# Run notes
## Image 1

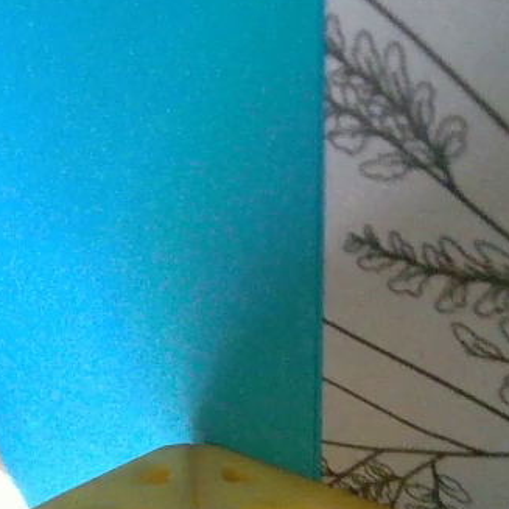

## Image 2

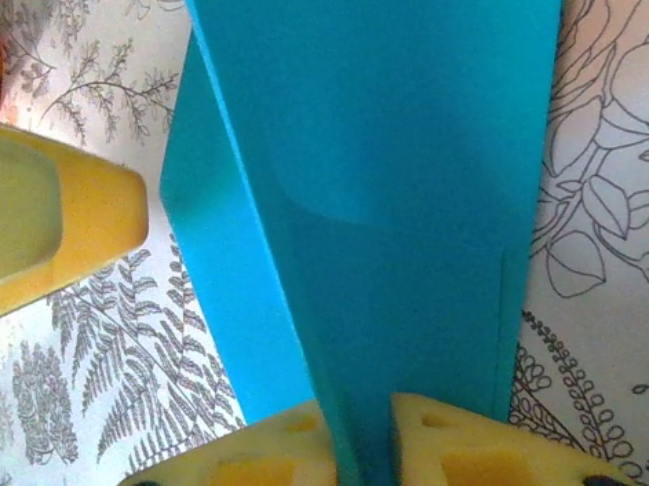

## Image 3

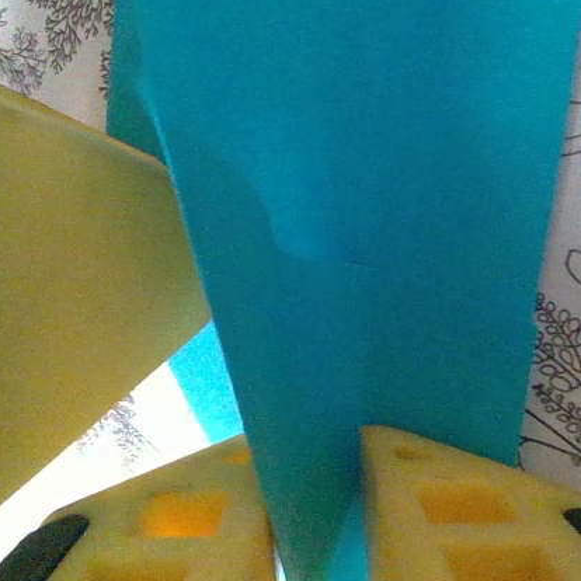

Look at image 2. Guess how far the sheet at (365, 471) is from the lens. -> 8.0 centimetres.
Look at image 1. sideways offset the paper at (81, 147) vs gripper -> 1.5 centimetres to the left.
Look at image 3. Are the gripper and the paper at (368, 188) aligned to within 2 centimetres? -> No.
